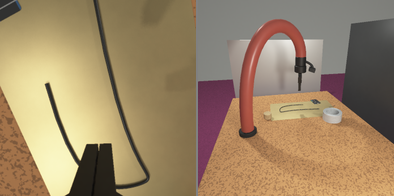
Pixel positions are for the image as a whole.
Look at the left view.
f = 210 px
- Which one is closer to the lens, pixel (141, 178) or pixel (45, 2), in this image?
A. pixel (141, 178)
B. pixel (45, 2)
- B. pixel (45, 2)
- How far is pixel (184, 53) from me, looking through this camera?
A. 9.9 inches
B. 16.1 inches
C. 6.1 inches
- A. 9.9 inches
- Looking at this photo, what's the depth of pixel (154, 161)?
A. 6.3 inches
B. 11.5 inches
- B. 11.5 inches
